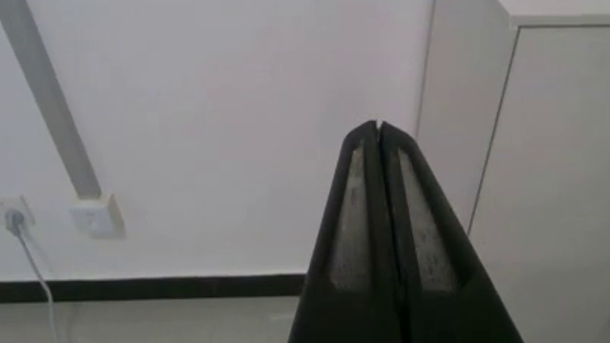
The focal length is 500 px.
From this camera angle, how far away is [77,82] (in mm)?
659

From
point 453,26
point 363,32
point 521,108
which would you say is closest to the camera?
point 521,108

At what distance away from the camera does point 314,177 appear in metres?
0.763

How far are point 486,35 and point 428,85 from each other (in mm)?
225

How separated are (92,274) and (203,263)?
19.7cm

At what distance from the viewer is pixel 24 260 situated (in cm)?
87.5

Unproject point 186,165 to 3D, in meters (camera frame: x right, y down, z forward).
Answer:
(-0.176, -0.009, 0.746)

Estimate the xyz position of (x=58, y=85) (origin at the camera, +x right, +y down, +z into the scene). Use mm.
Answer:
(-322, -113, 661)

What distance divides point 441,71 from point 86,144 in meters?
0.501

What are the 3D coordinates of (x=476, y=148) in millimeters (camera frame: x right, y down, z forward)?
(159, -21, 449)

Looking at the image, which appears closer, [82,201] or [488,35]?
[488,35]

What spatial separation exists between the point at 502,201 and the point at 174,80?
43.7 centimetres

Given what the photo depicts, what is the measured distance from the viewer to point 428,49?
62.8cm

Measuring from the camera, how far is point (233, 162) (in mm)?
743

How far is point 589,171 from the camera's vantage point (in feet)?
1.456

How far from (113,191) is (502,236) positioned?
57.0 cm

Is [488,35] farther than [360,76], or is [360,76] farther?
[360,76]

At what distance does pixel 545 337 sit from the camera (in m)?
0.652

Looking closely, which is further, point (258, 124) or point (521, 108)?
point (258, 124)

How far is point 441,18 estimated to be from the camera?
54.8 centimetres

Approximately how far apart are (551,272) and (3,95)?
0.724 m

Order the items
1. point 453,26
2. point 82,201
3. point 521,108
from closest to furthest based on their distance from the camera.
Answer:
point 521,108 → point 453,26 → point 82,201

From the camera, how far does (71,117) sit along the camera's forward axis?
692 mm
